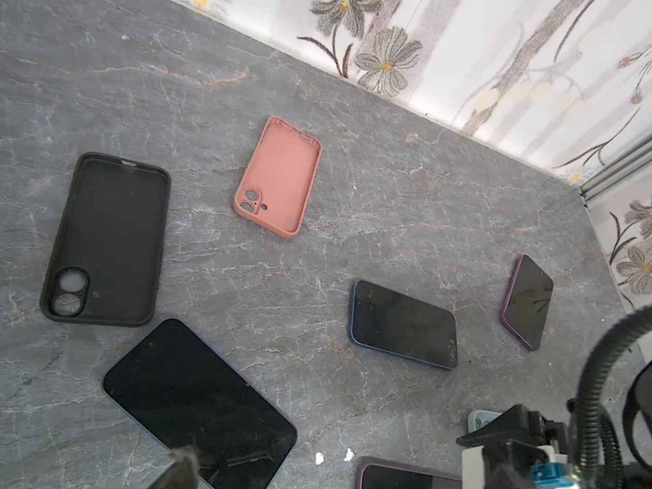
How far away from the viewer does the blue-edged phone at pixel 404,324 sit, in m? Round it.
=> That's 0.40 m.
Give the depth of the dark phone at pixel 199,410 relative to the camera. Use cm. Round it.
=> 27 cm, roughly.
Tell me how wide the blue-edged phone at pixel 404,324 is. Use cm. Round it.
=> Somewhere near 7 cm.
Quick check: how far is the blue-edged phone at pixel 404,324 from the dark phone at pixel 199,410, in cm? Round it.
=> approx 23 cm
